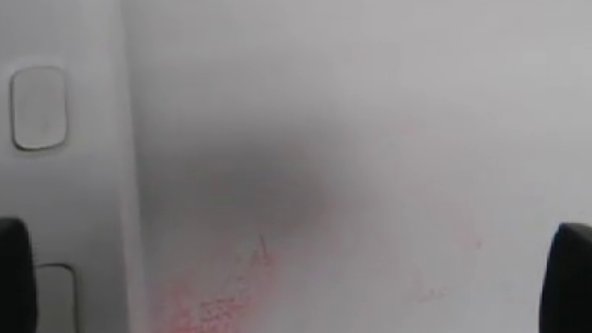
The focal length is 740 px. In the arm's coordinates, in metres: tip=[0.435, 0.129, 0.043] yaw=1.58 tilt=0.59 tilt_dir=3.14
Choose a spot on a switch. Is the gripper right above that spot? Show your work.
Switch: pixel (38, 89)
Where the gripper would land: (280, 301)
Gap right in the picture: about -0.053 m
Gap up in the picture: about 0.043 m
Picture right, in the arm's axes = (cos(yaw), sin(yaw)) = (cos(1.58), sin(1.58)) = (-0.009, 1.000)
Picture up, in the arm's axes = (-sin(yaw), cos(yaw)) = (-1.000, -0.009)
Move = gap right * picture right + gap up * picture up = -0.053 * (-0.009, 1.000) + 0.043 * (-1.000, -0.009) = (-0.043, -0.053) m
Target = tip + move = (0.435, 0.129) + (-0.043, -0.053) = (0.392, 0.076) m
Distance to move = sqrt((-0.043)^2 + (-0.053)^2) = 0.068 m
Lined up (within 0.02 m)? 0.068 >= 0.02, so no
